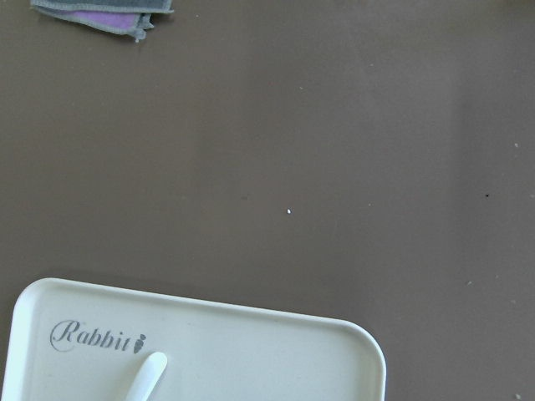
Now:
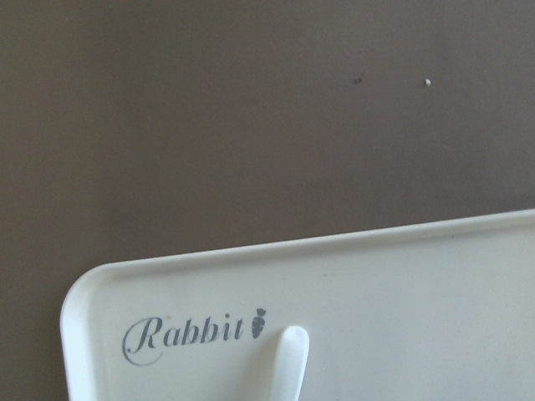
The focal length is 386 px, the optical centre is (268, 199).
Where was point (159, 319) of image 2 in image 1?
[78, 323]
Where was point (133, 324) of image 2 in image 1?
[61, 321]
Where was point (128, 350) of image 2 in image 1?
[53, 338]
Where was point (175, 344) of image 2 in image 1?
[83, 343]
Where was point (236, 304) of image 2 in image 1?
[129, 327]
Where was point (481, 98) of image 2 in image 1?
[320, 232]
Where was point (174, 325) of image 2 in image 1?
[86, 329]
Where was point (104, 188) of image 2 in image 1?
[68, 225]
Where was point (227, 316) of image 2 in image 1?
[121, 333]
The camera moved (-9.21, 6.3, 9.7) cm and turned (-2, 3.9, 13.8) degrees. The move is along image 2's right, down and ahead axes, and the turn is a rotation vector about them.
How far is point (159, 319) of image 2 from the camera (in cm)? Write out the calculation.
In image 1: (78, 323)
Lens distortion: small
Corrected for the turn = (78, 323) rotated by (2, -3.9, -13.8) degrees = (82, 358)
Parallax in x = 82 − 159 = -77 px
Pixels from centre = 82 − 268 = -186 px
Depth = (focal length × move right − pixels from centre × move ahead) ÷ parallax = (386 × (-9.21) − (-186) × 9.7) ÷ (-77) = (-3555.06 − (-1804.2)) ÷ (-77) = -1750.86 ÷ (-77) = 22.7 cm
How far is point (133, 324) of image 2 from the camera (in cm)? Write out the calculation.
In image 1: (61, 321)
Lens distortion: small
Corrected for the turn = (61, 321) rotated by (2, -3.9, -13.8) degrees = (64, 361)
Parallax in x = 64 − 133 = -69 px
Pixels from centre = 64 − 268 = -204 px
Depth = (focal length × move right − pixels from centre × move ahead) ÷ parallax = (386 × (-9.21) − (-204) × 9.7) ÷ (-69) = (-3555.06 − (-1978.8)) ÷ (-69) = -1576.26 ÷ (-69) = 22.8 cm
